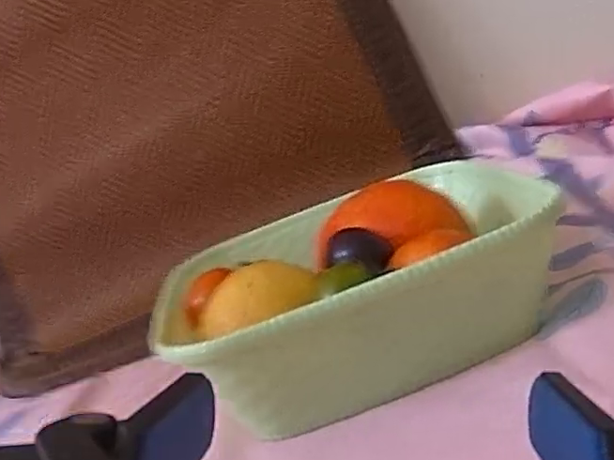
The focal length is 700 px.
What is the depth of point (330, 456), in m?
0.238
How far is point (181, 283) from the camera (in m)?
0.351
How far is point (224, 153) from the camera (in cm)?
48.2
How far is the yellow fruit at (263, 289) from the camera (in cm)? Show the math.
Physical span ≈ 4.7 cm
Edges: (200, 314), (310, 271)
Apparent span = √((310 − 200)² + (314 − 271)²) = 118 px
Distance from the camera = focal length × physical span ÷ apparent span = 700 × 4.7 ÷ 118 = 27.9 cm
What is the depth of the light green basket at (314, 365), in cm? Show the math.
Physical span ≈ 14.3 cm
Edges: (183, 367), (554, 227)
Apparent span = √((554 − 183)² + (367 − 227)²) = 397 px
Distance from the camera = focal length × physical span ÷ apparent span = 700 × 14.3 ÷ 397 = 25.2 cm
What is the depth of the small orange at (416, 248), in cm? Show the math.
Physical span ≈ 2.9 cm
Edges: (390, 260), (461, 230)
Apparent span = √((461 − 390)² + (260 − 230)²) = 77 px
Distance from the camera = focal length × physical span ÷ apparent span = 700 × 2.9 ÷ 77 = 26.4 cm
